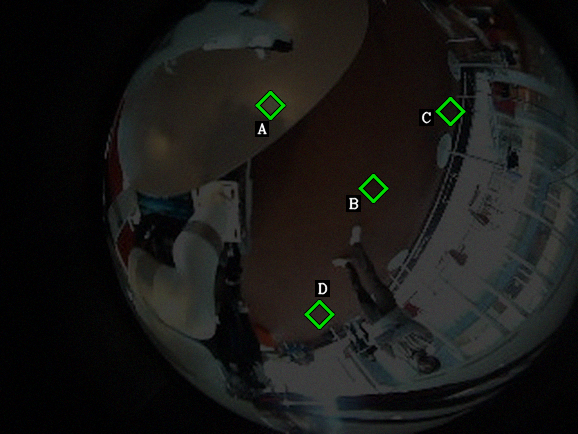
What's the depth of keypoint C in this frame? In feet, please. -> It's 5.7ft away.
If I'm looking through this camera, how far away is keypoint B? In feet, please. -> It's about 4.8ft away.
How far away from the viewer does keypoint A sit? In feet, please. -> 0.7ft, roughly.
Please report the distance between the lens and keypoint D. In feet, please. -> It's 6.5ft away.
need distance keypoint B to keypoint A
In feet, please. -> Estimated: 4.4ft.
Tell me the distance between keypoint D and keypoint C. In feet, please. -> My estimate is 14.5ft.
